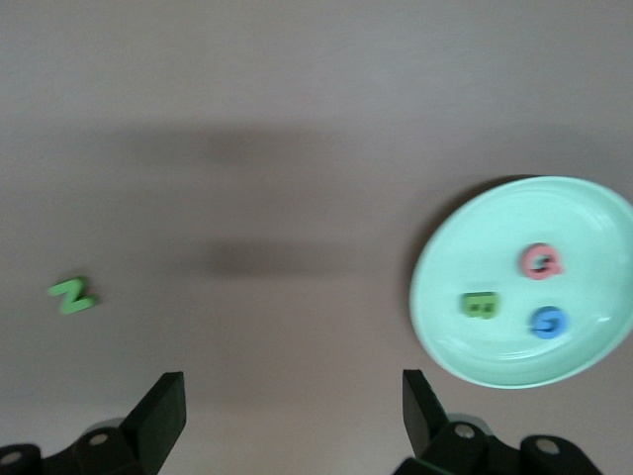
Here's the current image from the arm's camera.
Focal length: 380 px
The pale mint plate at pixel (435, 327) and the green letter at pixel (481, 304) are 4.5cm apart.
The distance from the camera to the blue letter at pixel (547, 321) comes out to 34.7cm.
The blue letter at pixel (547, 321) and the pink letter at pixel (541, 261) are 5.9cm apart.
